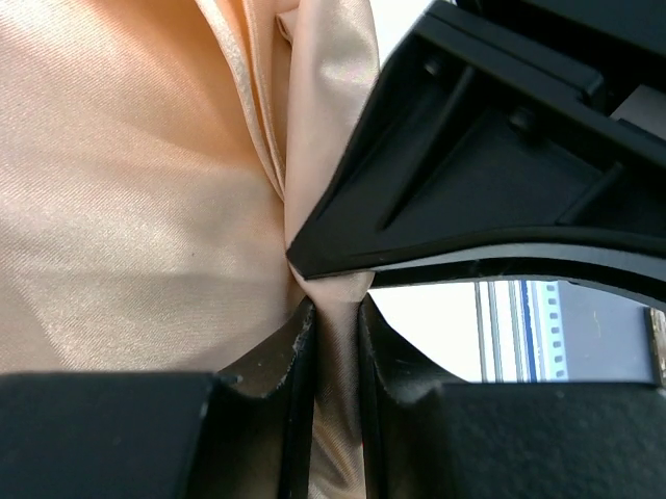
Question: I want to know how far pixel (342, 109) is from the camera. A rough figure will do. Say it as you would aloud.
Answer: fourteen centimetres

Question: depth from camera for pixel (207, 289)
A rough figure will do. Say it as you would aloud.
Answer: thirteen centimetres

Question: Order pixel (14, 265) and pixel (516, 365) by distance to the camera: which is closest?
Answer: pixel (14, 265)

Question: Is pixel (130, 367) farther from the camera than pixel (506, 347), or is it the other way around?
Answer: pixel (506, 347)

